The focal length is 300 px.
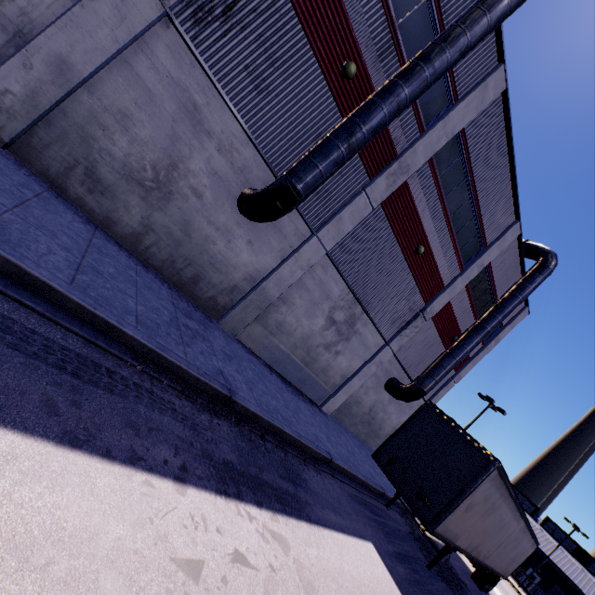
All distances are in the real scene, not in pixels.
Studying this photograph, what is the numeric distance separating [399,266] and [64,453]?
13.5 meters

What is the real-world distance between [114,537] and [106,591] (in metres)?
0.41

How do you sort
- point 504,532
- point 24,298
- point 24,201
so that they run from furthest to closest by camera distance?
1. point 504,532
2. point 24,201
3. point 24,298

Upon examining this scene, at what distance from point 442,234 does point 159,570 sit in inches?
605

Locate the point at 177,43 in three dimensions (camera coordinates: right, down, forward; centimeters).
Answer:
(-297, -628, 734)

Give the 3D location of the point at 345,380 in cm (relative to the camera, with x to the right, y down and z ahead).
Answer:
(256, 445, 1590)

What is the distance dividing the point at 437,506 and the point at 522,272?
1665 cm

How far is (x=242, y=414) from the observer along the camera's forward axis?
7.03 metres

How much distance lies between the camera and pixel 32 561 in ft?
6.97

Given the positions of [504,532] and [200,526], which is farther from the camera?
[504,532]

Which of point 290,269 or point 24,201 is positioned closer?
point 24,201

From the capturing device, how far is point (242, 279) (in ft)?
35.4

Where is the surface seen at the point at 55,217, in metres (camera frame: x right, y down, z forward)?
(-5.08, -1.69, 6.24)

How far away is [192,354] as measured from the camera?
22.1 ft

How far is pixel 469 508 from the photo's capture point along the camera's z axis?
8.93 m

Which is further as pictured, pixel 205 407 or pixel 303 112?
pixel 303 112

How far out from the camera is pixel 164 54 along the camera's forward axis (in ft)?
24.0

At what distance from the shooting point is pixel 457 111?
11.6m

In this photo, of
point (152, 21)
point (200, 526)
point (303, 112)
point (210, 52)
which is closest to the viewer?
point (200, 526)

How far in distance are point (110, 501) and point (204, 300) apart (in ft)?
26.0

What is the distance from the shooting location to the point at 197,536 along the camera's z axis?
3447mm

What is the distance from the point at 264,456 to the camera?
6500 mm

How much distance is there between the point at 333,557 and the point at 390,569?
3222 millimetres
